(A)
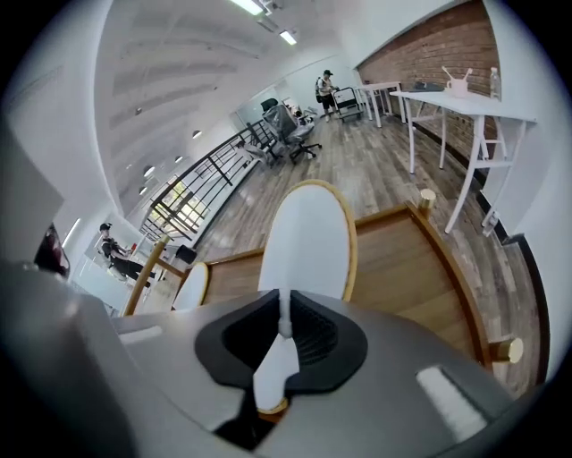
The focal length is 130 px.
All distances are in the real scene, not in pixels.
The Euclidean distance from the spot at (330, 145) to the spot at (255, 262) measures 2.64 m.
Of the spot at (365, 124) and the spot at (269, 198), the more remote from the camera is the spot at (365, 124).
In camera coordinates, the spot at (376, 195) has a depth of 1.07 m.
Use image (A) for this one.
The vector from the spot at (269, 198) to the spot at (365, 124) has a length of 2.64 m.
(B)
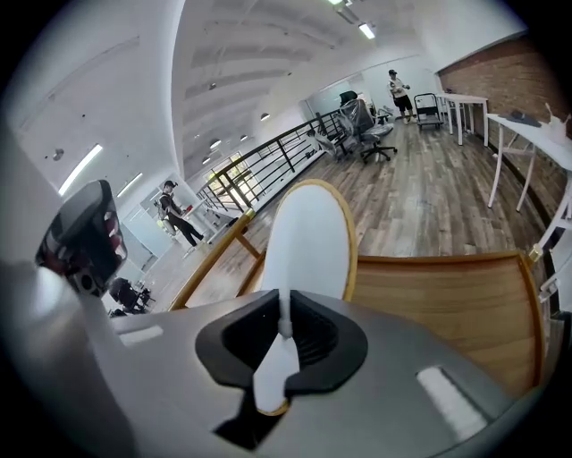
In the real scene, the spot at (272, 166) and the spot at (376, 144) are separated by 2.17 m, point to point.
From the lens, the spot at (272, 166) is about 3.01 m away.
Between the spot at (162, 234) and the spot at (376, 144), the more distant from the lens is the spot at (162, 234).
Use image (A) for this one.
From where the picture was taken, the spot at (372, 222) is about 0.21 m away.
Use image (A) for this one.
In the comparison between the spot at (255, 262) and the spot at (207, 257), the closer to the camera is the spot at (255, 262).
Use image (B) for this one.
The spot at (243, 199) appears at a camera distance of 2.44 m.
